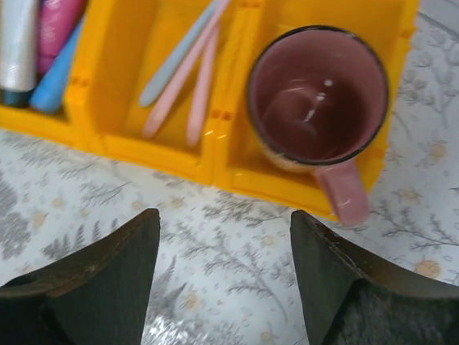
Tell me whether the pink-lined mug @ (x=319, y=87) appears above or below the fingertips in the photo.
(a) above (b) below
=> a
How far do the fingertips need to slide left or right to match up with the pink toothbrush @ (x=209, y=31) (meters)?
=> 0.013 m left.
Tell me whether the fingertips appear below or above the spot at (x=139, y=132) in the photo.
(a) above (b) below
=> b
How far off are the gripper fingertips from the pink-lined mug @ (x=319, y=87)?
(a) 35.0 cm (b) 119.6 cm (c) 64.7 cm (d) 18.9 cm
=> d
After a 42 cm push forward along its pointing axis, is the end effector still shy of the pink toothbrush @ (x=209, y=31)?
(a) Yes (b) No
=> b
